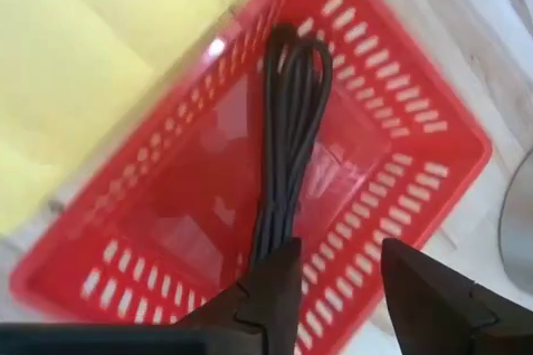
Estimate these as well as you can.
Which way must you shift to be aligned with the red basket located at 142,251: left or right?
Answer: My answer: left.
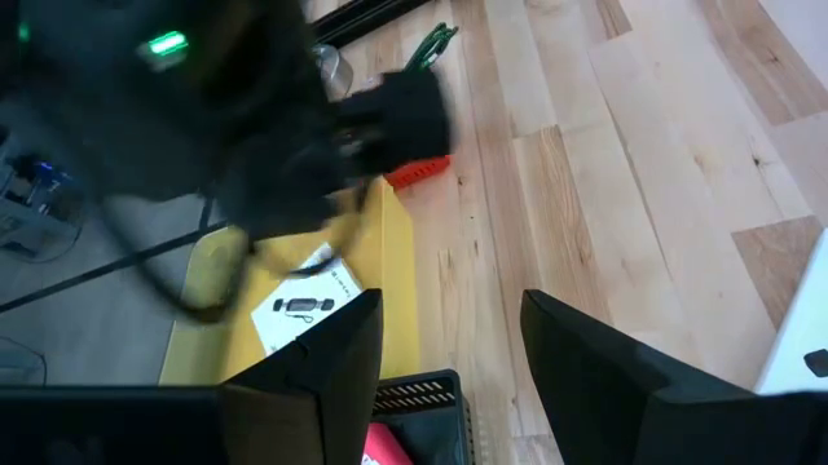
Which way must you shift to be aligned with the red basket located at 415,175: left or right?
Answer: My answer: left.
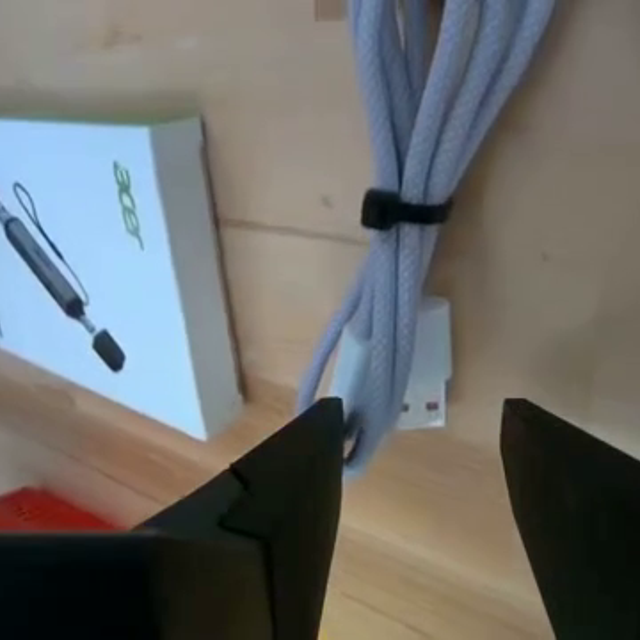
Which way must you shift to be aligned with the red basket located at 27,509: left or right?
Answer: My answer: left.
